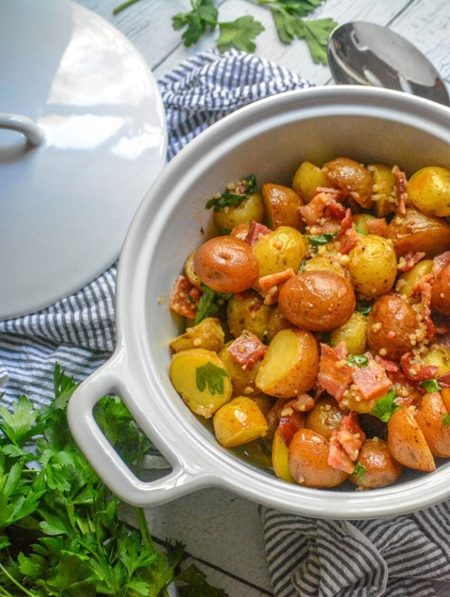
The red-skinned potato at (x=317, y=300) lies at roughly 499 mm from the camera.
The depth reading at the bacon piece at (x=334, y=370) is 506 mm.
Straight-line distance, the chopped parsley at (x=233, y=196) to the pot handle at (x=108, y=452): 176 mm.
